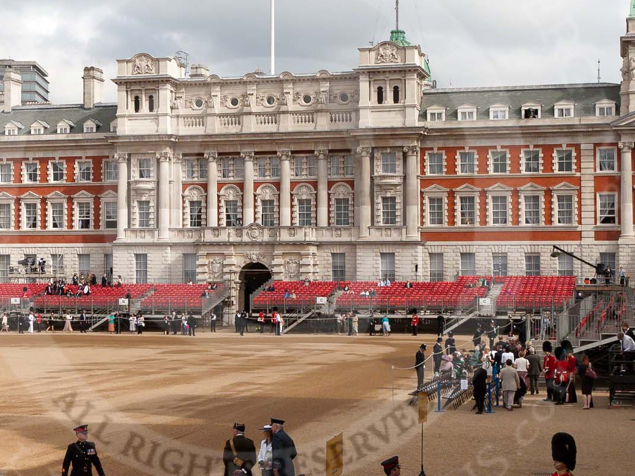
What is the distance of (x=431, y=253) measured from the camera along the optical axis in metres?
72.0

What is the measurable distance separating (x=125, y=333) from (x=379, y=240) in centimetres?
1776

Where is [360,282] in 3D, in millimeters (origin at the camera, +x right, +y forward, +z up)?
(2803, 70837, -2898)

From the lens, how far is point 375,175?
235 feet

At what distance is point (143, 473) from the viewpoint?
20.5 m

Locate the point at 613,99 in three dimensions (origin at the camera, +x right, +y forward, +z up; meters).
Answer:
(19.18, 70.94, 8.99)

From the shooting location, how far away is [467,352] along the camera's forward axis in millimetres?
39463

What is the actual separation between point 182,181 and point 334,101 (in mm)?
12067

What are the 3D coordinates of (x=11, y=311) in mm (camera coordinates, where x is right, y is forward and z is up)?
(-20410, 70609, -4882)

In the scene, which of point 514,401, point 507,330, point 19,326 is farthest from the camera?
point 19,326

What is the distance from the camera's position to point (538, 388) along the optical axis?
36.7 metres

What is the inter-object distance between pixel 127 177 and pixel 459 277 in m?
24.0

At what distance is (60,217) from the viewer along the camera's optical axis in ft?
255

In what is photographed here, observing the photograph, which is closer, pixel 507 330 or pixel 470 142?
pixel 507 330

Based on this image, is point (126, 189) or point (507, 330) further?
point (126, 189)

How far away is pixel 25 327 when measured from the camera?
218 feet

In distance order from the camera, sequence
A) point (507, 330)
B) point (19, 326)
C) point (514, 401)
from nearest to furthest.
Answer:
point (514, 401) → point (507, 330) → point (19, 326)

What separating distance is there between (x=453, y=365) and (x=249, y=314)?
37319mm

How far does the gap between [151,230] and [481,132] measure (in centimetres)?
2358

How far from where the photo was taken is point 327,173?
73229 millimetres

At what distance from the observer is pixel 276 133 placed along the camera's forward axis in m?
73.2

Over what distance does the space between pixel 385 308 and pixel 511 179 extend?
12.8 meters

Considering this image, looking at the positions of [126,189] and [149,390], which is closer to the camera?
[149,390]
